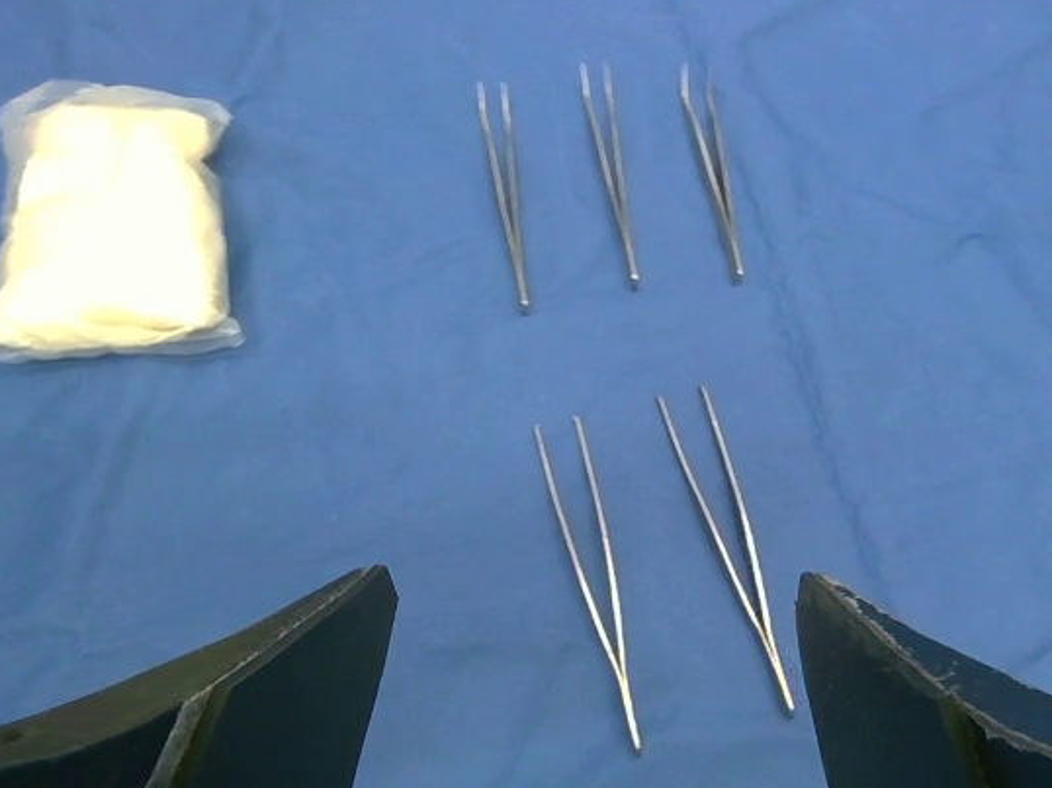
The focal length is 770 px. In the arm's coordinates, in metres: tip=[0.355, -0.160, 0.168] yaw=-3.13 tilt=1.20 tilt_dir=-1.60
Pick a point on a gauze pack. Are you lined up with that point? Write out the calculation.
Gauze pack: pixel (116, 243)
Spot straight below the gripper: (565, 664)
Offset right in the image: about -0.178 m
Offset up in the image: about 0.152 m
Image right, in the arm's axes = (cos(yaw), sin(yaw)) = (cos(-3.13), sin(-3.13)) = (-1.000, -0.012)
Image up, in the arm's axes = (-sin(yaw), cos(yaw)) = (0.012, -1.000)
Move = offset right * image right + offset up * image up = -0.178 * (-1.000, -0.012) + 0.152 * (0.012, -1.000) = (0.180, -0.150) m
Goal = tip + move = (0.355, -0.160) + (0.180, -0.150) = (0.535, -0.310) m
Distance to move = sqrt(0.180^2 + (-0.150)^2) = 0.234 m
Lined up (within 0.02 m)? 0.234 >= 0.02, so no
